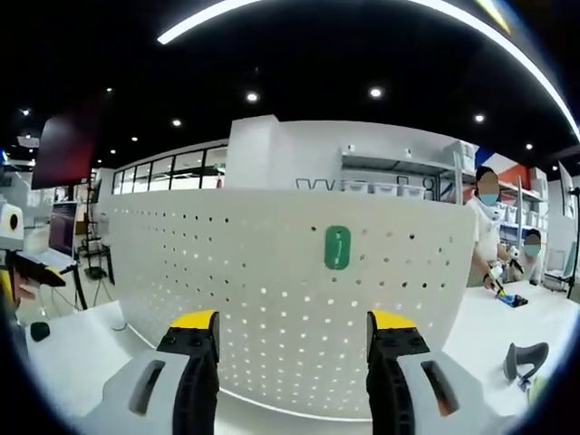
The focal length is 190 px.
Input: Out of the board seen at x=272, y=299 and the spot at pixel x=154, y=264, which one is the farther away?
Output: The spot at pixel x=154, y=264 sits farther back.
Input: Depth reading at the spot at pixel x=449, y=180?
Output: Somewhere near 211.0 centimetres.
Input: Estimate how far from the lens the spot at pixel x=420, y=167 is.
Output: The spot at pixel x=420, y=167 sits about 192.3 centimetres away.
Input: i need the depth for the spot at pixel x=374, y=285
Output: Roughly 17.9 centimetres from the viewpoint.
